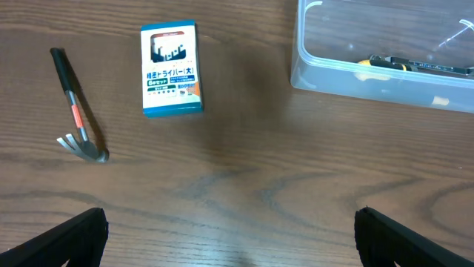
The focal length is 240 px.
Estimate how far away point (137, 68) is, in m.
0.349
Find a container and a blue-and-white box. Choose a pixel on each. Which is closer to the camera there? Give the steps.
Container: pixel (418, 30), depth ≈ 36.5 cm
Blue-and-white box: pixel (170, 63), depth ≈ 32.7 cm
Compare the depths: 32.7 < 36.5
Closer: blue-and-white box
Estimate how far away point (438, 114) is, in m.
0.334
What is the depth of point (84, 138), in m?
0.294
